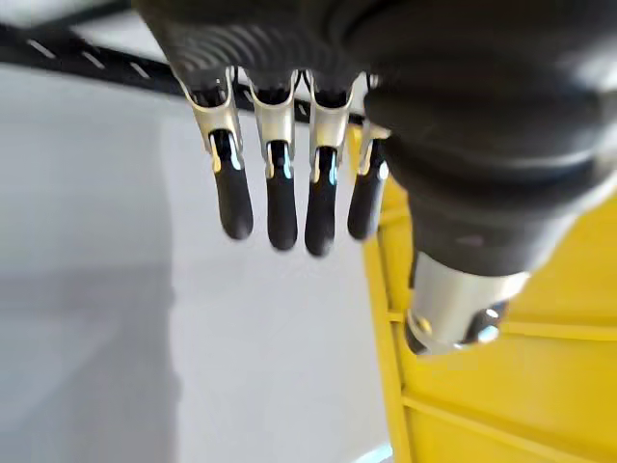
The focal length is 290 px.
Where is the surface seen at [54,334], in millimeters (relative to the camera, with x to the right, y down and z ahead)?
(-447, 160, 496)

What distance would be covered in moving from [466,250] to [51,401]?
0.671 metres

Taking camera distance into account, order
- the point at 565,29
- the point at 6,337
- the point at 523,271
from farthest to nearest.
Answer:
the point at 6,337 > the point at 523,271 > the point at 565,29

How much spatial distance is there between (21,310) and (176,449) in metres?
0.379

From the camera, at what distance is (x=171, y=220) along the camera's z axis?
0.646 meters

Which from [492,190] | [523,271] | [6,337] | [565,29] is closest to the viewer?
[565,29]

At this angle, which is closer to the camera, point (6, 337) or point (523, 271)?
point (523, 271)

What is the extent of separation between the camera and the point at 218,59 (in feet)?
0.307

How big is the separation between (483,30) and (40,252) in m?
0.677

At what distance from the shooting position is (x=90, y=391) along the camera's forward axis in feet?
1.682

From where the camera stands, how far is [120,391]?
0.540m

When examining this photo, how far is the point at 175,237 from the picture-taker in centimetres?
64.5

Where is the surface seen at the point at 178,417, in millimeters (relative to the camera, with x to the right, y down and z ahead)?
(-279, 358, 591)

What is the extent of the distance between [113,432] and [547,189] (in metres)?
0.716

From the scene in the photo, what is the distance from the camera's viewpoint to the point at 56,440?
0.476 metres

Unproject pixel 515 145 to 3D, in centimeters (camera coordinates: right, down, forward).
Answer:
(5.7, -2.8, 8.4)

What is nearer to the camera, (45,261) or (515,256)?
(515,256)

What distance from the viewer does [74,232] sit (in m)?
0.538

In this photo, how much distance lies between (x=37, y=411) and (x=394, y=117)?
26.92 inches

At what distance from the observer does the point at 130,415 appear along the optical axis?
21.40 inches

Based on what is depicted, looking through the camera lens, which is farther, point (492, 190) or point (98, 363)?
point (98, 363)

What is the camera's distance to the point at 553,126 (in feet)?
0.357

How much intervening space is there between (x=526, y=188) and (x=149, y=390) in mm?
684
